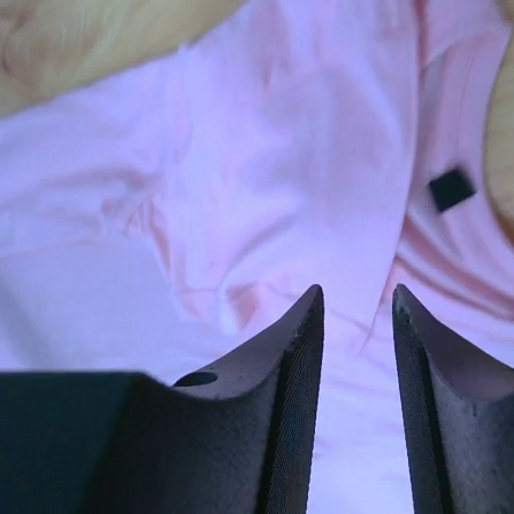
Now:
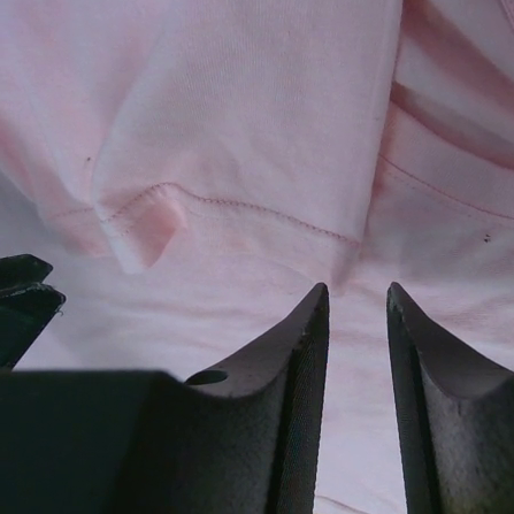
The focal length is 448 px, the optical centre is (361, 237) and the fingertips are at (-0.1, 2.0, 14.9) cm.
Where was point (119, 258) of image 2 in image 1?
[221, 322]
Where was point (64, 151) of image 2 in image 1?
[201, 257]
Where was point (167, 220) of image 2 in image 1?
[254, 302]
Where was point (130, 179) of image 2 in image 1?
[244, 280]
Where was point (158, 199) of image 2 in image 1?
[252, 290]
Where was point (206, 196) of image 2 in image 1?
[284, 292]
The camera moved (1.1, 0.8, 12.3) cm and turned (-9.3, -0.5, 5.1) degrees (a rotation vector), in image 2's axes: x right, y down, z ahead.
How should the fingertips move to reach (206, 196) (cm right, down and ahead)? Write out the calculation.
Match in image 1: (284, 292)
Lens distortion: small
Corrected for the turn = (284, 292) rotated by (9.3, 0.5, -5.1) degrees = (291, 225)
Disparity in x = 291 − 206 = 85 px
Pixels from centre = 291 − 361 = -70 px
Depth = (focal length × move right − pixels from centre × move ahead) / disparity = (448 × 1.1 − (-70) × 12.3) / 85 = (492.8 − (-861)) / 85 = 1353.8 / 85 = 15.9 cm
Right of the camera = (x − centre x) × depth / focal length = (206 − 361) × 15.9 / 448 = -5.5 cm
Down from the camera = (y − centre y) × depth / focal length = (196 − 237) × 15.9 / 448 = -1.5 cm
Offset = (right, down, depth) − fingertips = (-5.5, -1.5, 15.9) − (-0.1, 2.0, 14.9) = (-5.4, -3.5, 1.0) cm
Between the fingers? no
